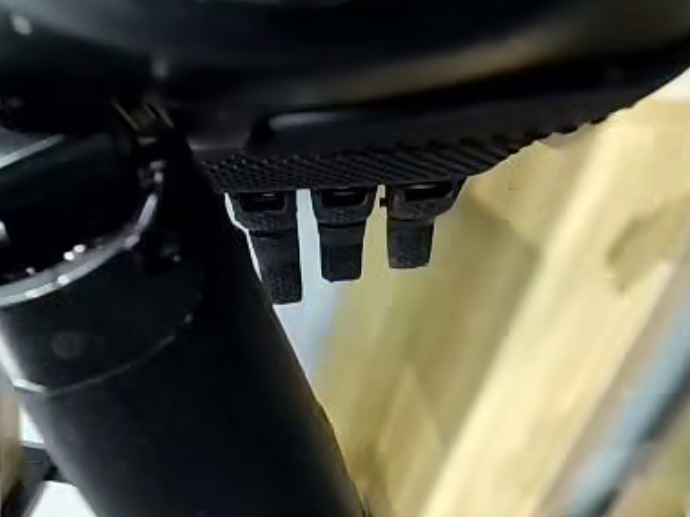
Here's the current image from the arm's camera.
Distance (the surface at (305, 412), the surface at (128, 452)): 25 mm
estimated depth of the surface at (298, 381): 77 mm
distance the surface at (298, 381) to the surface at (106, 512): 31 mm
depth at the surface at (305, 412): 76 mm
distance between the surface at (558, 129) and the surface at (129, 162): 46 mm
